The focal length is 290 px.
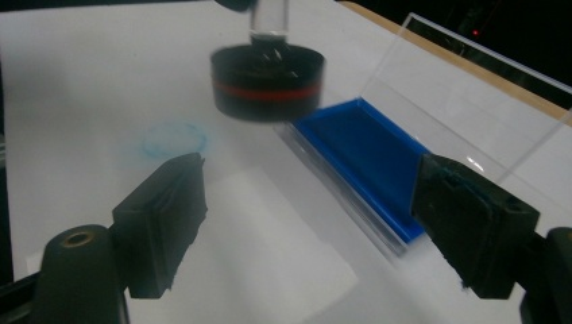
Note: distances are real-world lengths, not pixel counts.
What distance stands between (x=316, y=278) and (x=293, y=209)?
1.92 inches

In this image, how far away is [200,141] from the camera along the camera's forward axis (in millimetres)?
237

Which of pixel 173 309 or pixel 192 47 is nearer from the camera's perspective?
pixel 173 309

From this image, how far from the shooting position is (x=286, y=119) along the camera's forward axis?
0.128m

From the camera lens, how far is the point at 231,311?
0.150 metres

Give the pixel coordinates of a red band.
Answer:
[269,93]

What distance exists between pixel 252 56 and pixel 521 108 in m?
0.362

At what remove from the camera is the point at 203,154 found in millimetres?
226

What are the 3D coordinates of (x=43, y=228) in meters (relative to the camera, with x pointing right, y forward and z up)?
(-0.140, 0.168, -0.039)

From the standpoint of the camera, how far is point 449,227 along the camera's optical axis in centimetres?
7.8

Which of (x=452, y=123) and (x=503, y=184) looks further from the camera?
(x=452, y=123)

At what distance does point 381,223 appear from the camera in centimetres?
19.0

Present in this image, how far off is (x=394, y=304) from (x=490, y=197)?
0.120 meters

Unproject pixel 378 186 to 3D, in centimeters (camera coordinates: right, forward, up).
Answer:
(6.5, 20.5, -1.8)

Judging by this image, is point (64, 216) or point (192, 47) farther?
point (192, 47)

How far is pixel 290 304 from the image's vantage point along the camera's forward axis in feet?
0.512

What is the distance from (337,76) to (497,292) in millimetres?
305

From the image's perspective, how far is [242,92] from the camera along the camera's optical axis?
0.123 m
